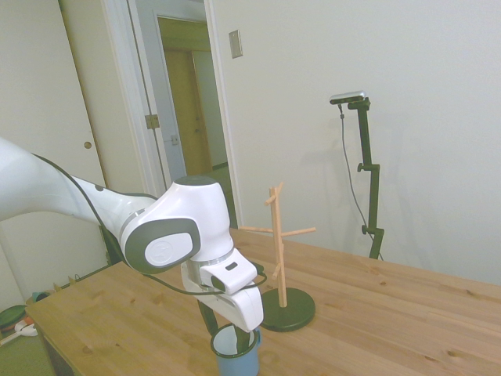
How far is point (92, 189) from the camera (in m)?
0.495
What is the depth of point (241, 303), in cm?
48.4
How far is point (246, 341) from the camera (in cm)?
56.2
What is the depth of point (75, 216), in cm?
49.1
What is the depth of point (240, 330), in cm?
53.8
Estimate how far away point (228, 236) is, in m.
0.523
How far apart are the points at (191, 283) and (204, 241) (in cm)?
15.5
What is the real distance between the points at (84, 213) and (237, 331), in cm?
32.4
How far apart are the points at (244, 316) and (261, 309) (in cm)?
3.5
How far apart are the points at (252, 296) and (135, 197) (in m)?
0.261
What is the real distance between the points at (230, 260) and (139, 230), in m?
0.161
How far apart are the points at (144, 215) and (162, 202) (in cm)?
3.2
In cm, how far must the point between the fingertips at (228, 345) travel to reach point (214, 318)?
5.8
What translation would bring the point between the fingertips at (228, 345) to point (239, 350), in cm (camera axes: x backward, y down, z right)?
5.1, -1.8, 2.3
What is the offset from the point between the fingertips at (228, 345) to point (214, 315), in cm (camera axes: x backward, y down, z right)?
-1.7, -5.3, -3.0
